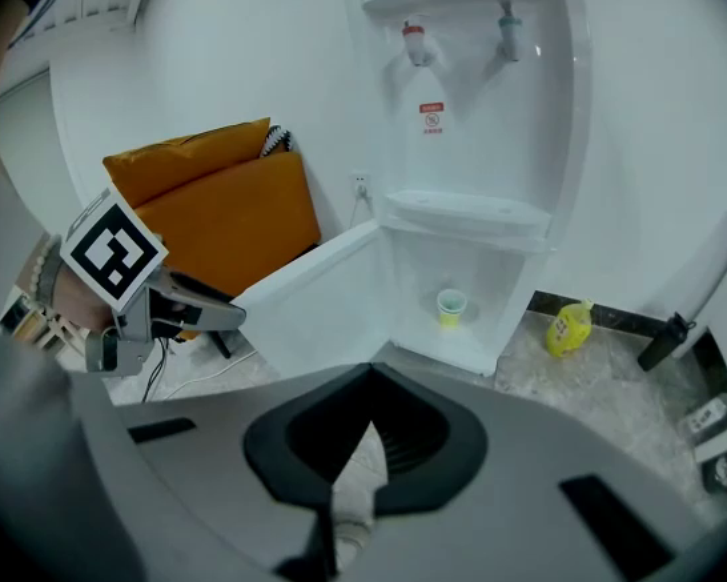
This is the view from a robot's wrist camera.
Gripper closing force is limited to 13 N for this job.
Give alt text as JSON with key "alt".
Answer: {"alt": "Gripper camera view of a white water dispenser with its lower cabinet open and a paper cup inside"}
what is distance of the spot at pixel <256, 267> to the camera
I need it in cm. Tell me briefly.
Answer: It's roughly 66.4cm from the lens.
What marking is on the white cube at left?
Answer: It has a black-and-white square fiducial marker on it.
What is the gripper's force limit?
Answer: The gripper's closing force is limited to 13 N.
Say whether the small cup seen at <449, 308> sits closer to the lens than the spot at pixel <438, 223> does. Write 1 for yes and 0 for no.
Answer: 0
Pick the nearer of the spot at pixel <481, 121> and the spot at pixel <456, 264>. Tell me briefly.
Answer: The spot at pixel <481, 121>, it seems.
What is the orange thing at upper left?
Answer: An orange upholstered seat
